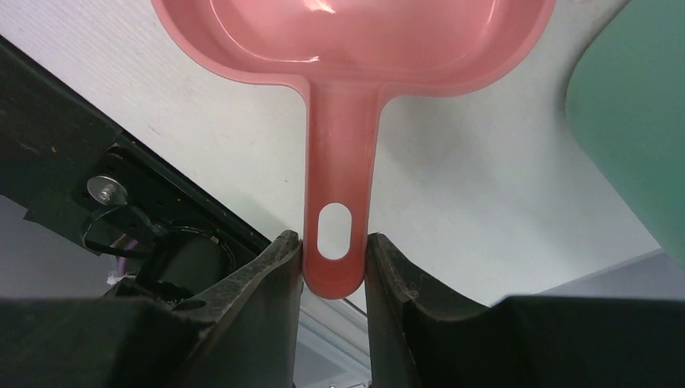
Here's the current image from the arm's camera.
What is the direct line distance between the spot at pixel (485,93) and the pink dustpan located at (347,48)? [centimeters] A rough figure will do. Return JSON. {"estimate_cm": 11}
